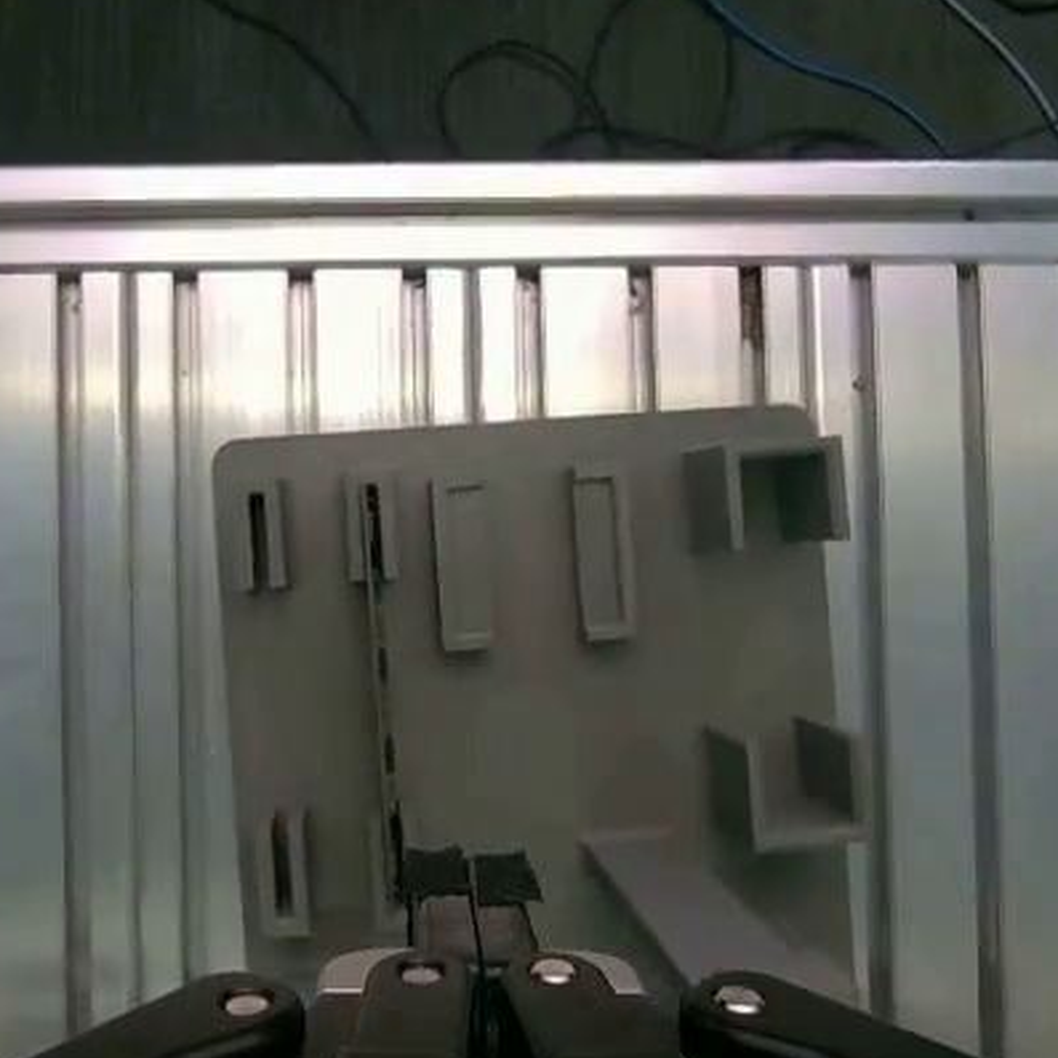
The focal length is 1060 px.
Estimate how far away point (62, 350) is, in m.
0.367
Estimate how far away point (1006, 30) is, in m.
1.245
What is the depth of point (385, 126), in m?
1.197
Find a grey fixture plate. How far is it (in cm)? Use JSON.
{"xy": [600, 584], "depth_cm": 35.1}
